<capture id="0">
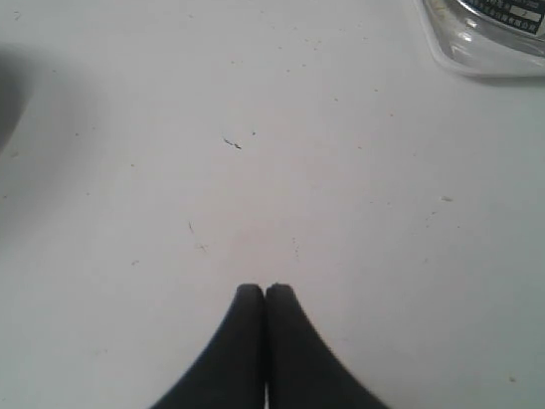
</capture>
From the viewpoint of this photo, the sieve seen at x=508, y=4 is 35 centimetres away.
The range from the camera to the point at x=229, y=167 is 30 centimetres.
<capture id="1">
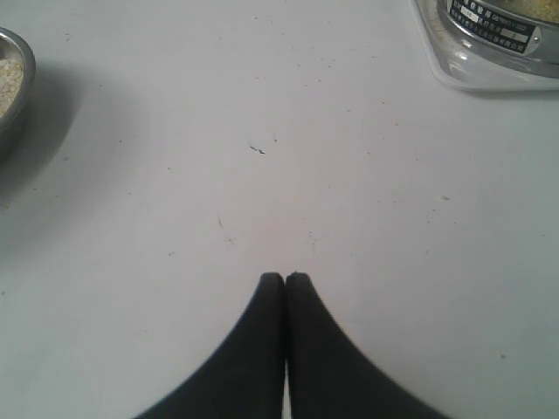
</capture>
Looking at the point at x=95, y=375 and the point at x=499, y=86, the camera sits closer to the point at x=95, y=375.
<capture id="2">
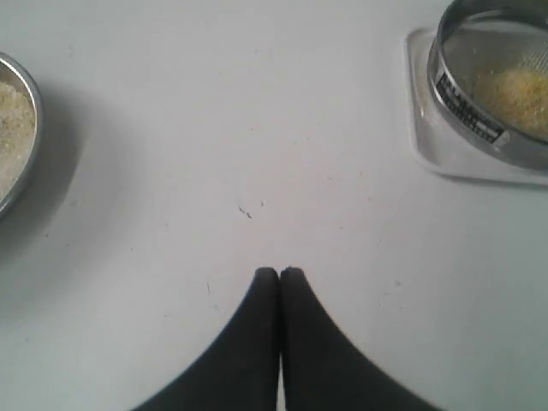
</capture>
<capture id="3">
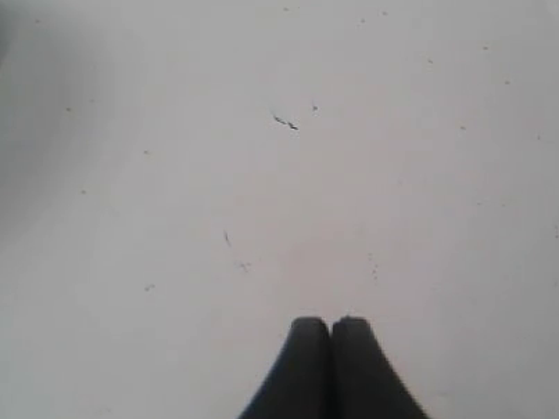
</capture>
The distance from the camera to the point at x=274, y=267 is 26 centimetres.
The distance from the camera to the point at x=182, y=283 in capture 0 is 25 centimetres.
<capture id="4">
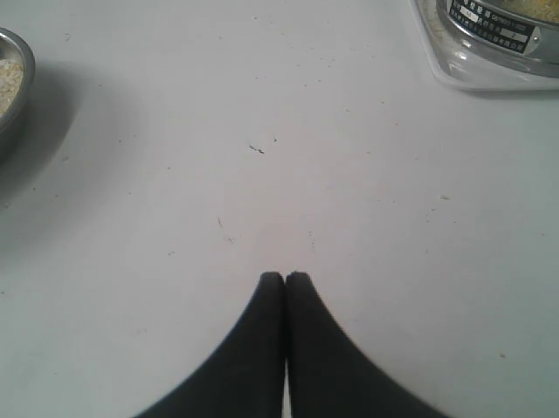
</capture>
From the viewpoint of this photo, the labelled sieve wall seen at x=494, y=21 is 35 centimetres away.
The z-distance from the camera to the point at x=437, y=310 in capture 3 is 25 centimetres.
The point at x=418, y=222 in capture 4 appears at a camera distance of 27 centimetres.
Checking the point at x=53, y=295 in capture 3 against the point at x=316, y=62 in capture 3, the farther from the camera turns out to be the point at x=316, y=62 in capture 3.
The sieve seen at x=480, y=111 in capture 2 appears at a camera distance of 37 centimetres.
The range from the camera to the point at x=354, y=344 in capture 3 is 10 centimetres.
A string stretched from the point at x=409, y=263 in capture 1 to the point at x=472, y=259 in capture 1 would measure 4 centimetres.
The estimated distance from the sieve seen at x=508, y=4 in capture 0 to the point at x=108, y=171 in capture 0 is 30 centimetres.
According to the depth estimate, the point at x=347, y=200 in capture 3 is 28 centimetres from the camera.
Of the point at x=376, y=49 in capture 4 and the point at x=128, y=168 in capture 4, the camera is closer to the point at x=128, y=168 in capture 4.
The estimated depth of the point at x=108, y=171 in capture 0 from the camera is 30 centimetres.
